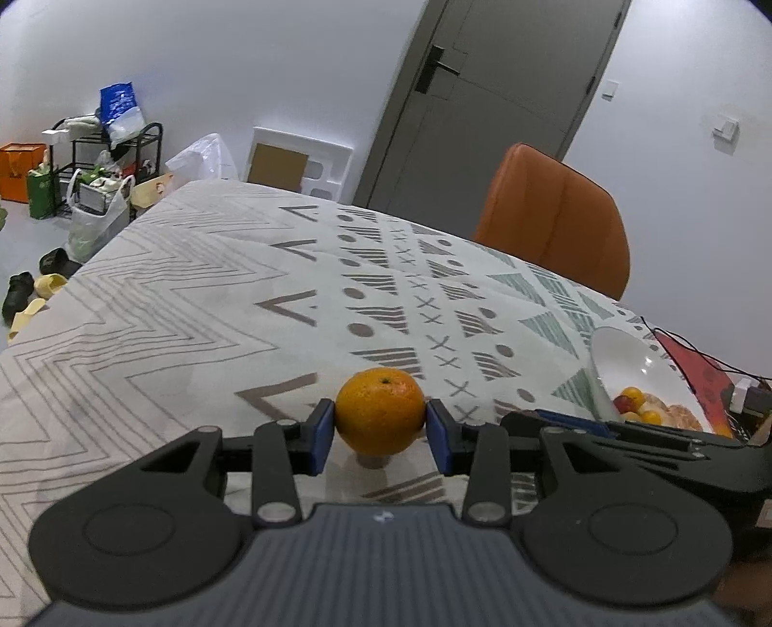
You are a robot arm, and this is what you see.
the orange at pixel [379, 405] span across ... 3.6 cm
depth at the bowl ... 32.7 cm
measured distance the orange at pixel [379, 405] to the bowl at pixel [623, 362] ... 32.6 cm
the orange at pixel [379, 405] z-depth ... 13.7 cm
